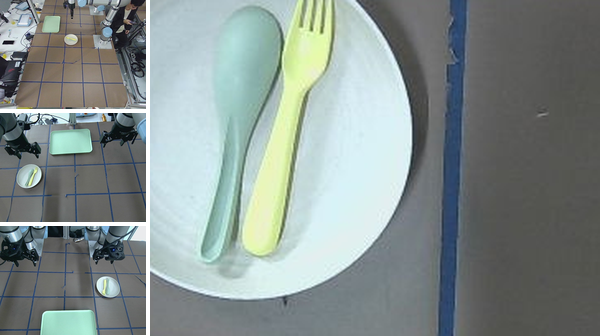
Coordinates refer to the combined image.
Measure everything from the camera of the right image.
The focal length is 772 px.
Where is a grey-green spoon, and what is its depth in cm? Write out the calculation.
Position in the image: (233, 107)
Endpoints: (214, 264), (257, 7)
Apparent size = sqrt((257 - 214)**2 + (264 - 7)**2) = 261 px
True size ~ 15.2 cm
Depth = focal length * true size / apparent size = 772 * 15.2 / 261 = 45.0 cm
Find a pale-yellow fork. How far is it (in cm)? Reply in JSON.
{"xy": [284, 132], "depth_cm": 44.5}
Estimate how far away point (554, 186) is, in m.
0.457
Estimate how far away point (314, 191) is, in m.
0.465
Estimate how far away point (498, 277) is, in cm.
47.5
